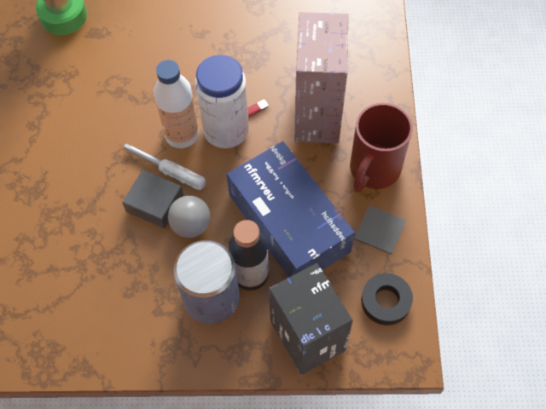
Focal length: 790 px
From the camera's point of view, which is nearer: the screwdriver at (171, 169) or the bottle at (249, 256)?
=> The bottle.
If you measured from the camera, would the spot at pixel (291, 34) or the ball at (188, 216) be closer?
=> The ball at (188, 216).
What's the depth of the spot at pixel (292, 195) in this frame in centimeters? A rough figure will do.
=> 104 centimetres.
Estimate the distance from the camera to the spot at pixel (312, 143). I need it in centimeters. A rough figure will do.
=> 115 centimetres.
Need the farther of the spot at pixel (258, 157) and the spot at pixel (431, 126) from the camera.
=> The spot at pixel (431, 126).
